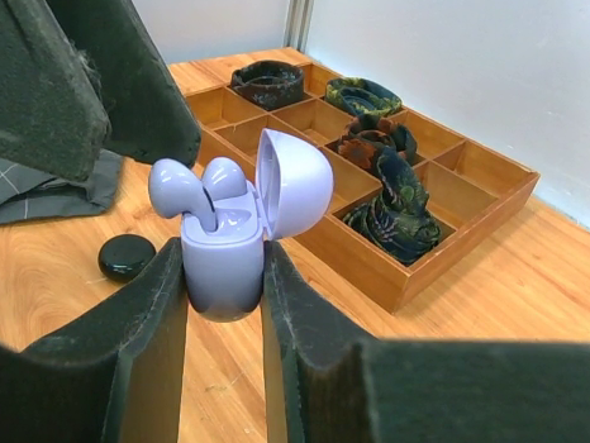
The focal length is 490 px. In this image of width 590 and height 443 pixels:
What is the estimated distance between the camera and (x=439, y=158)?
571mm

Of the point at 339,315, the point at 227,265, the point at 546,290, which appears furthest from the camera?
the point at 546,290

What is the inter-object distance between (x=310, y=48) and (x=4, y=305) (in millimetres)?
702

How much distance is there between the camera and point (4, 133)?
0.079 metres

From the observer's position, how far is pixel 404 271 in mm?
405

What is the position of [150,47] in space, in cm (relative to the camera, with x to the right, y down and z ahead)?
(-4.1, -5.0, 13.5)

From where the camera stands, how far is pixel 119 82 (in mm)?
134

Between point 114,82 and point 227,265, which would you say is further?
point 114,82

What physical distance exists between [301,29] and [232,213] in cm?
84.3

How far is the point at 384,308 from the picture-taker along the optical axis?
0.436 meters

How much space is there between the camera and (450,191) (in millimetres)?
544

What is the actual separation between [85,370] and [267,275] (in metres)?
0.067

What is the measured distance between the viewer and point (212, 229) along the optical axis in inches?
4.56

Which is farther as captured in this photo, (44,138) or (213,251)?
(213,251)

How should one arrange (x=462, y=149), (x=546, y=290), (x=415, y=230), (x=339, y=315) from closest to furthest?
(x=339, y=315) → (x=415, y=230) → (x=546, y=290) → (x=462, y=149)

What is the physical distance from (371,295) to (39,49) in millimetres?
391

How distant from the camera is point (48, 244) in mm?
424

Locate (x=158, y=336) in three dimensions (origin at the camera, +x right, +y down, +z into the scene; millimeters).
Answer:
(-25, 21, 89)

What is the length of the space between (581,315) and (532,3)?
352mm

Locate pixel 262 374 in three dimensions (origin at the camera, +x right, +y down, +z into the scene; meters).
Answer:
(-0.024, 0.111, 0.367)

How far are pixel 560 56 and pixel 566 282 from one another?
258mm

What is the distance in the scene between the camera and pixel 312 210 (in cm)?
11.9

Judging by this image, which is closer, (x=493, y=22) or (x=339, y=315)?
(x=339, y=315)
